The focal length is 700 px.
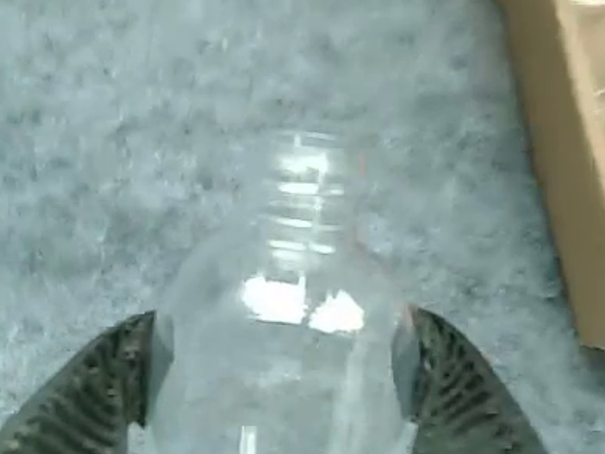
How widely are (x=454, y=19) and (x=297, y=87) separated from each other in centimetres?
5.7

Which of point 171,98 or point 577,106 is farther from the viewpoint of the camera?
point 171,98

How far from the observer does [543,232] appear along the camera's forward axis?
0.753 feet

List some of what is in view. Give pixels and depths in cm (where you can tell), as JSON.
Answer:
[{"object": "clear bottle", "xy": [285, 358]}, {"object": "cardboard box", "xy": [556, 157], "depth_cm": 21.3}]

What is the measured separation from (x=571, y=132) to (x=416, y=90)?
53 millimetres

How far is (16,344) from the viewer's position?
0.715ft

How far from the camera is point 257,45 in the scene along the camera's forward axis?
0.750 ft

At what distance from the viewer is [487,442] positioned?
0.096m

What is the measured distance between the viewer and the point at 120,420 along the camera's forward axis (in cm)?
9.9

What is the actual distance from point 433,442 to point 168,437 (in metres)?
0.042

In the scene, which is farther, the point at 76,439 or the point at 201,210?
the point at 201,210

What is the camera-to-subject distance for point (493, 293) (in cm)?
22.7

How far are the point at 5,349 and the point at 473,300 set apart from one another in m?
0.148

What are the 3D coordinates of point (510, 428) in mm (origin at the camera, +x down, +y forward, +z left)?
(27, 97, -28)

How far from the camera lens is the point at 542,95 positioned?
0.213m

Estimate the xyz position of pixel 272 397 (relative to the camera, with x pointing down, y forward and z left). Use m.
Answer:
(0.027, 0.110, 0.005)

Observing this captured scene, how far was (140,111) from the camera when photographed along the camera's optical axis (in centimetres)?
22.5

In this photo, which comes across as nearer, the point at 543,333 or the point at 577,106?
the point at 577,106
